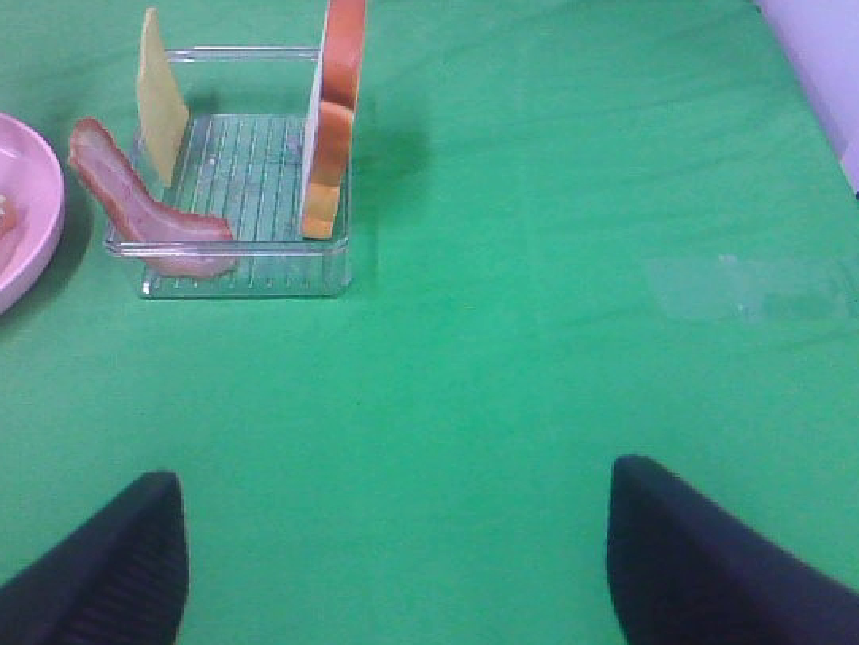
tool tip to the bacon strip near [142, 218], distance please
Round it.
That's about 14 inches.
